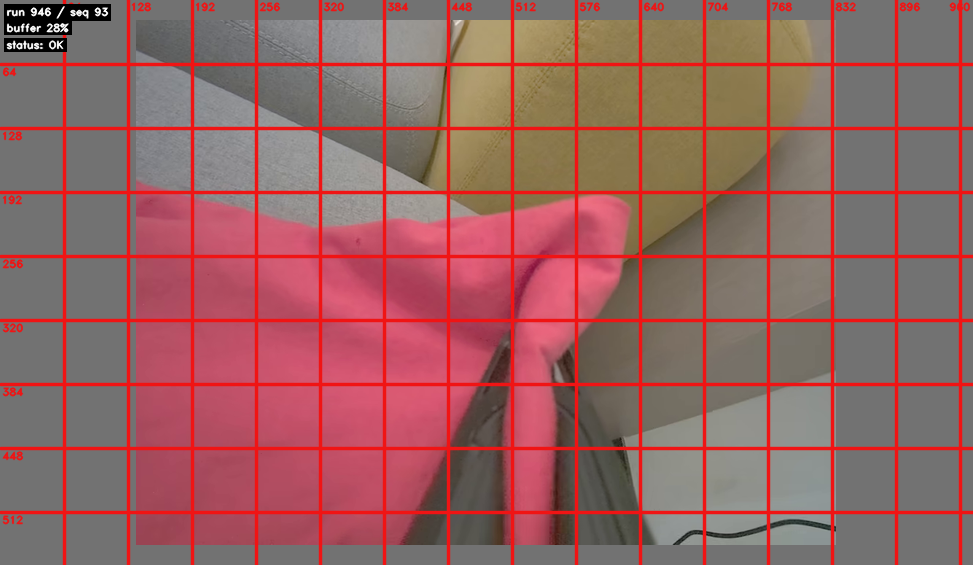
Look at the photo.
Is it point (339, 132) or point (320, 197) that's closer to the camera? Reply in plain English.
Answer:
Point (320, 197) sits closer.
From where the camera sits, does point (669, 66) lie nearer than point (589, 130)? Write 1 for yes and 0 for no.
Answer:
1
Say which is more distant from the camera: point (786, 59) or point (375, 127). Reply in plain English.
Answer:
Point (375, 127) is deeper.
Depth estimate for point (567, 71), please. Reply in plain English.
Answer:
Its depth is about 34.6 cm.
